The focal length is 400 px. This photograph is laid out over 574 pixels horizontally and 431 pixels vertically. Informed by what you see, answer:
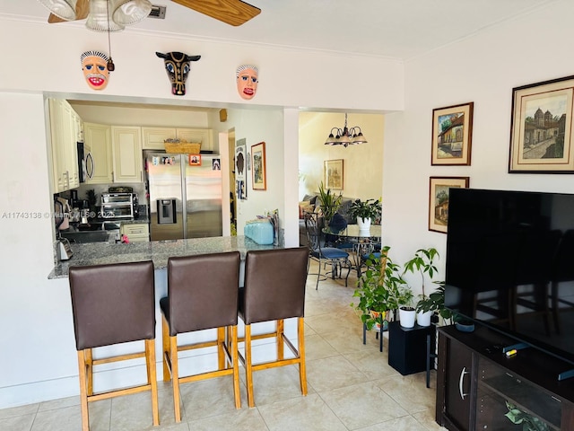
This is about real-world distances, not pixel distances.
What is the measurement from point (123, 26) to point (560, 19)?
217 centimetres

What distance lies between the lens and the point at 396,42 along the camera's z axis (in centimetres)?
281

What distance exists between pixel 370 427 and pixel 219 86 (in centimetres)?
240

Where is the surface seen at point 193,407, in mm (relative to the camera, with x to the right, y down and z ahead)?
(-612, 1250, 2605)

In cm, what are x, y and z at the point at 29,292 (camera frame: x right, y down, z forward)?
(-168, 50, 260)

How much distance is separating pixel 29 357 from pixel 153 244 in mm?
1123

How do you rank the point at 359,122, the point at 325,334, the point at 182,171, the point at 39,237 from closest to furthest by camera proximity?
the point at 39,237
the point at 325,334
the point at 182,171
the point at 359,122

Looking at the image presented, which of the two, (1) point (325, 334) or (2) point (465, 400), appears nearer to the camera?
(2) point (465, 400)

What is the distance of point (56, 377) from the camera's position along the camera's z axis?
8.89 feet

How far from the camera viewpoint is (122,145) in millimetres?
5711

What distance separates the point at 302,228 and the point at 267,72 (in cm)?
397

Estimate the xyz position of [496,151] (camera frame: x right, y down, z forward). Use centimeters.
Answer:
(131, -40, 249)

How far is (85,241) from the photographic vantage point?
161 inches

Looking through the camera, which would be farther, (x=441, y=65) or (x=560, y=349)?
(x=441, y=65)

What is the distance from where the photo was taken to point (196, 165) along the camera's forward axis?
5488 millimetres

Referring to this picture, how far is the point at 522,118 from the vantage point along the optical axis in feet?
7.61

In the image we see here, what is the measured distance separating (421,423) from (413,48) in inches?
100

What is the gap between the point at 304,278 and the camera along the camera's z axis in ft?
8.69

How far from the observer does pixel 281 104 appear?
9.75 feet

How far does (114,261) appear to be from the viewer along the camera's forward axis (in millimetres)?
2723

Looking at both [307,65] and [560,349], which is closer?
[560,349]

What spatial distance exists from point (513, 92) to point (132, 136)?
496 centimetres

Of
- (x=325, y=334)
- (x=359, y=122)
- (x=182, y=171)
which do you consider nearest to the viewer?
(x=325, y=334)
